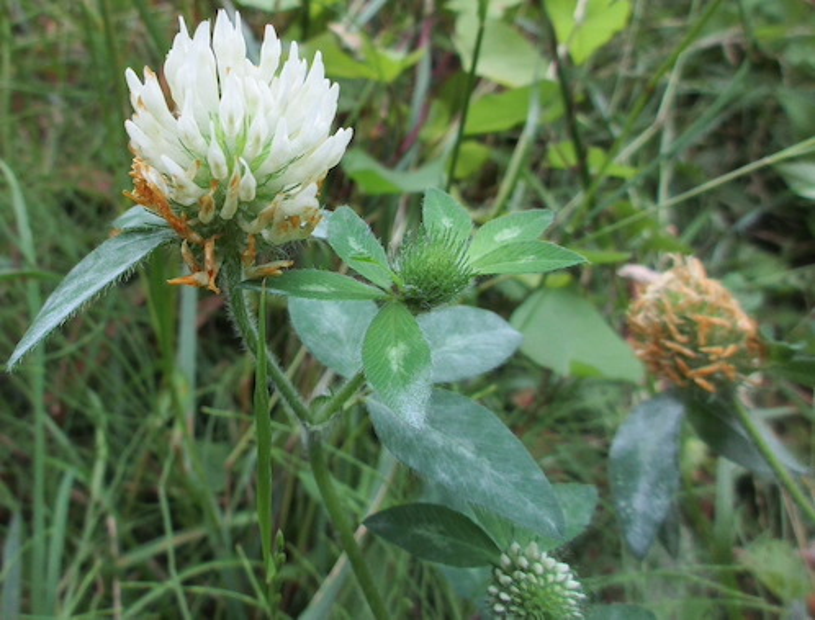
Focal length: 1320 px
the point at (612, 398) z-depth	29 centimeters.
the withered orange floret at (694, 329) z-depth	23 centimeters.
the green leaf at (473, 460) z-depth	18 centimeters.
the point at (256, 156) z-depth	17 centimeters.
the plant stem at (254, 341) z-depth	18 centimeters.
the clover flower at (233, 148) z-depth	17 centimeters.
